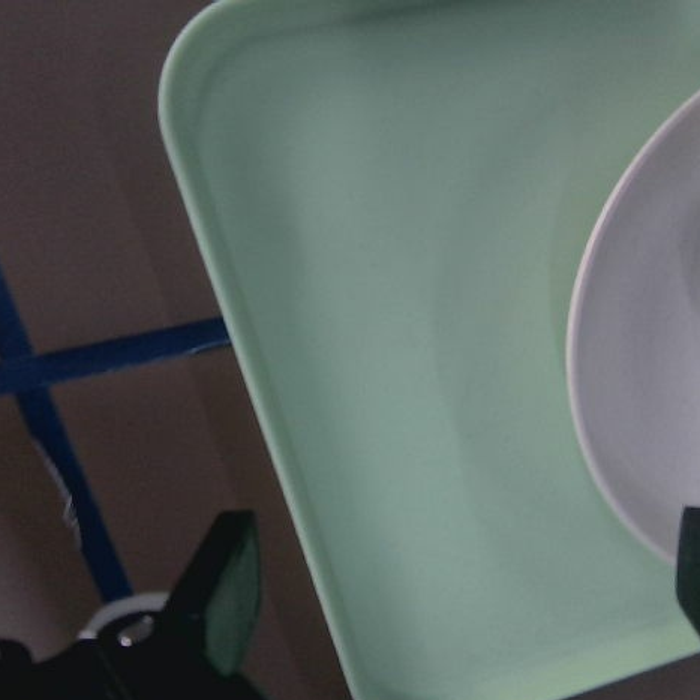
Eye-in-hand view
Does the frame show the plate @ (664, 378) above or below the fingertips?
The plate @ (664, 378) appears above the fingertips in the frame.
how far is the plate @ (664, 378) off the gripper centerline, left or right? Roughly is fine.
0.07 meters to the right.
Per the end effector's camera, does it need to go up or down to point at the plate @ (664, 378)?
Move up in the image.
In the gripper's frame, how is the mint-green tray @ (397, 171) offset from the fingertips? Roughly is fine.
Move 0.02 meters to the left, 0.08 meters up and 0.08 meters forward.
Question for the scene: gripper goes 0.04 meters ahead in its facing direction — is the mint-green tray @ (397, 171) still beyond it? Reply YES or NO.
YES.
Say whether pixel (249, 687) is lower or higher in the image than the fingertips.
Pixel (249, 687) is lower in the image.
